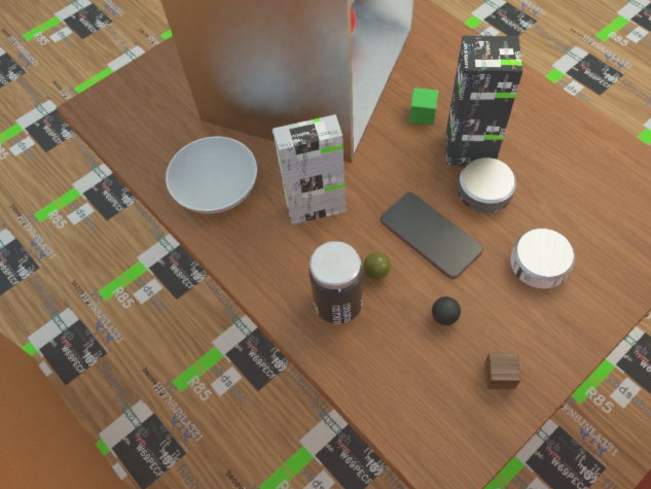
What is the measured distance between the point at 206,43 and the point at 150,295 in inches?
33.38

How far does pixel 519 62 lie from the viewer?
0.849 m

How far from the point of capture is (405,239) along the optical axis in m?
0.952

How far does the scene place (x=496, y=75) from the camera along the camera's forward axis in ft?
2.794

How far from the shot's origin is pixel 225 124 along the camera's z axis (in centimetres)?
107.9

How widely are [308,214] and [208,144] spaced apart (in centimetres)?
20.9

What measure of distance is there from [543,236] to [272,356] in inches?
31.41

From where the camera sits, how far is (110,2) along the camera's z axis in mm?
2177

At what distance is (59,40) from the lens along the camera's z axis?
2098 millimetres

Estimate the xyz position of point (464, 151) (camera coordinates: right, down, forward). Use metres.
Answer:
(0.215, -0.143, 0.992)

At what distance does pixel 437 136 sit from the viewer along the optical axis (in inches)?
41.57

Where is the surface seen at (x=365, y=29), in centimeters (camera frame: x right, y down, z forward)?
(7.3, -39.0, 117.3)

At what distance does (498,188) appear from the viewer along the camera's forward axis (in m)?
0.956

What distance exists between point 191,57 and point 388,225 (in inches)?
15.19

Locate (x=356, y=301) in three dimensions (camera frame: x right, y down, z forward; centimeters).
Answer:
(4.1, 7.6, 85.3)

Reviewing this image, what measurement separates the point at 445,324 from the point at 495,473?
199 millimetres

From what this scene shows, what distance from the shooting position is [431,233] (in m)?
0.954
